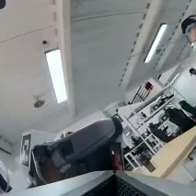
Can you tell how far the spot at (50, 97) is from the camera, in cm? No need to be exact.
299cm
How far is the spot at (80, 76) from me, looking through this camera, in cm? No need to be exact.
311cm
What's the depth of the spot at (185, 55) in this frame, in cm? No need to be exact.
471cm
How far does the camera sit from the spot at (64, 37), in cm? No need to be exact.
185cm
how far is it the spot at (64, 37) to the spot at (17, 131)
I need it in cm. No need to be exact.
252cm
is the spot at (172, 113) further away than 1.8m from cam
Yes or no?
yes
